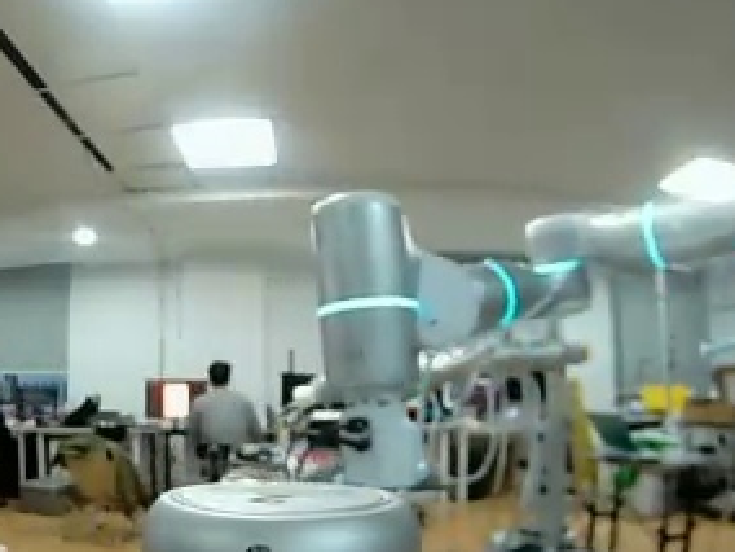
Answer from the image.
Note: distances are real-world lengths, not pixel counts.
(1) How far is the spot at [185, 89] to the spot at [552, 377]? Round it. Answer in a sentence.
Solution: The distance separating the spot at [185, 89] and the spot at [552, 377] is roughly 2.3 meters.
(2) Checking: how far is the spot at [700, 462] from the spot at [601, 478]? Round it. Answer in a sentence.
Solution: Taking depth into account, the spot at [700, 462] and the spot at [601, 478] are 2.0 meters apart.
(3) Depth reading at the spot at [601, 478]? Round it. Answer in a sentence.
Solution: The camera sees the spot at [601, 478] at a depth of 3.7 meters.
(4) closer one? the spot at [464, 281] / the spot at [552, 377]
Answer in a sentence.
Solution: Looking at the spot at [464, 281] and the spot at [552, 377], the camera sits closer to the spot at [464, 281].
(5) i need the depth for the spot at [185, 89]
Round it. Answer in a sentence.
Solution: The camera is separated from the spot at [185, 89] by 2.7 meters.
